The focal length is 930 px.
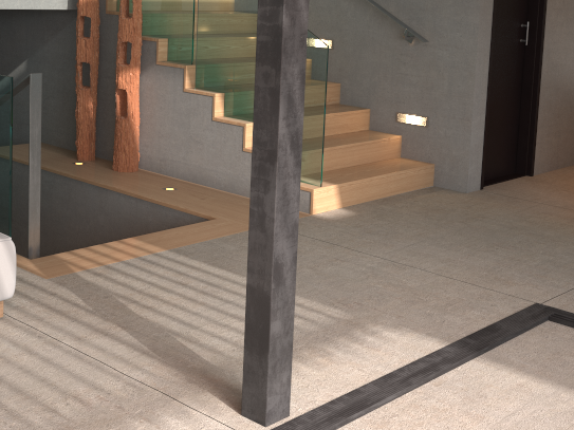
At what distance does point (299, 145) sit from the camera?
3.18 meters

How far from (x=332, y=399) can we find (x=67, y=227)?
4.09m

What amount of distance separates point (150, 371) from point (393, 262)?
6.27 feet

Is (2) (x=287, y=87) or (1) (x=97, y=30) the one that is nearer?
(2) (x=287, y=87)

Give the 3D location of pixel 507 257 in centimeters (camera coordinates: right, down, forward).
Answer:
(127, 24, 545)

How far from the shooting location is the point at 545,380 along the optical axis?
3863 mm

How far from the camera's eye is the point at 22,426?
328 cm

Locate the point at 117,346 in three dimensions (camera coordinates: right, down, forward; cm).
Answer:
(-70, 53, 397)

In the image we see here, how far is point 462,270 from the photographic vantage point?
5.16 m

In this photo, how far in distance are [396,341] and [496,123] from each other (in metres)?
3.72

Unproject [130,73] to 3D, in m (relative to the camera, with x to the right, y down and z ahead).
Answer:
(-1.19, -1.07, 7.02)

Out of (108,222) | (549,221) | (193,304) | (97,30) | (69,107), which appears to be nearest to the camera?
(193,304)

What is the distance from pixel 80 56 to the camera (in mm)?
7325

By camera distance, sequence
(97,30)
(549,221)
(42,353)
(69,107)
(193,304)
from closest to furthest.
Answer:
(42,353) < (193,304) < (549,221) < (97,30) < (69,107)

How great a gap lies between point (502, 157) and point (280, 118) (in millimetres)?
4862

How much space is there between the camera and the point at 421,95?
7144mm

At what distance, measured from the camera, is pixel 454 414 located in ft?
11.6

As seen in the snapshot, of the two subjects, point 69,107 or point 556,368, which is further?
point 69,107

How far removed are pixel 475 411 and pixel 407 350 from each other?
0.54 meters

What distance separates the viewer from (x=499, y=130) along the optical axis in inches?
294

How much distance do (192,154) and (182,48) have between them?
32.0 inches

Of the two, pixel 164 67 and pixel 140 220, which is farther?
pixel 164 67

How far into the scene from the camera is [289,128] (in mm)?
3120
